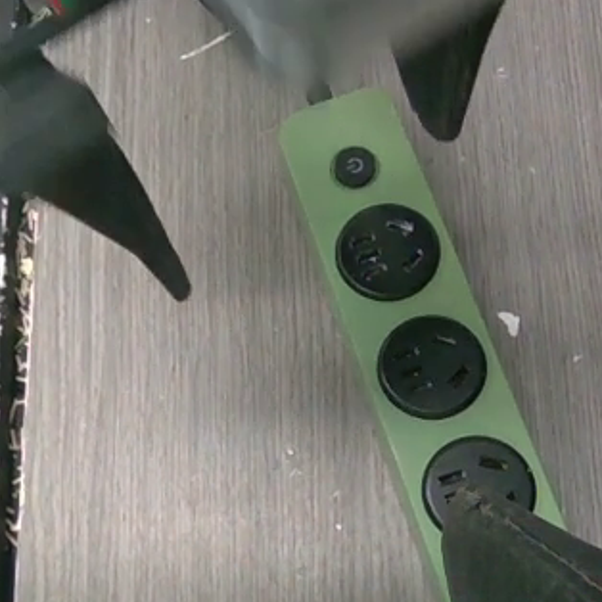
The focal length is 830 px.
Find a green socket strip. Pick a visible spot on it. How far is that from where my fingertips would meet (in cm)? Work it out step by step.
Where the fingertips would meet: pixel (195, 502), depth: about 14.9 cm
Green socket strip: pixel (399, 290), depth: about 29.1 cm
Ahead = object depth - fingertip depth = 29.1 - 14.9 = 14.2 cm
Right of the fingertips: about 6.9 cm
Down from the fingertips: about -5.7 cm
Total distance = sqrt(ahead^2 + right^2 + down^2) = sqrt(14.2^2 + 6.9^2 + (-5.7)^2) = 16.8 cm
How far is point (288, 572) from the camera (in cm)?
30.7
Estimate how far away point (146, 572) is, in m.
0.32
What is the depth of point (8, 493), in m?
0.34
